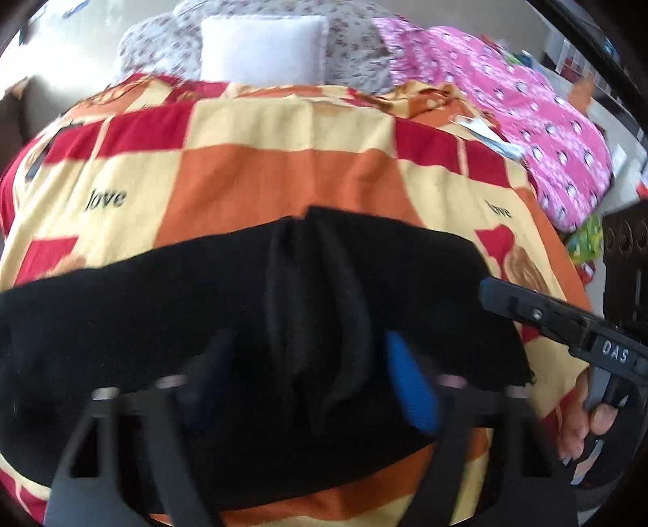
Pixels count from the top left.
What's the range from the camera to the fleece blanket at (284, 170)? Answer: 8.8 inches
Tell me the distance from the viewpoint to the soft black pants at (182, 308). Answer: 4.7 inches
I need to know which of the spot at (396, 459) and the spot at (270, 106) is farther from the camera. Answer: the spot at (270, 106)
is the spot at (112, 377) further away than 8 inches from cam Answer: no
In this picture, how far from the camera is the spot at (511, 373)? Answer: 4.7 inches
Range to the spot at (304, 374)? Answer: 3.8 inches
